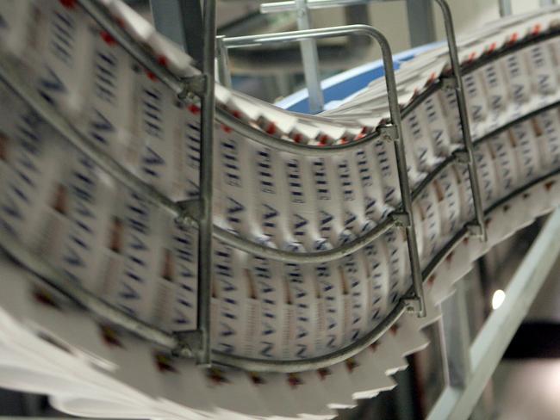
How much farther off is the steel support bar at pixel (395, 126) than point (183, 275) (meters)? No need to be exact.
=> ~0.5 m
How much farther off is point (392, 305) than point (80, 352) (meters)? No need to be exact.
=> ~1.0 m
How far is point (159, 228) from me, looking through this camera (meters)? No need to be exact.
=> ~2.1 m
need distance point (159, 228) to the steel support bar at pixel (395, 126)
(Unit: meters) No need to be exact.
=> ~0.7 m
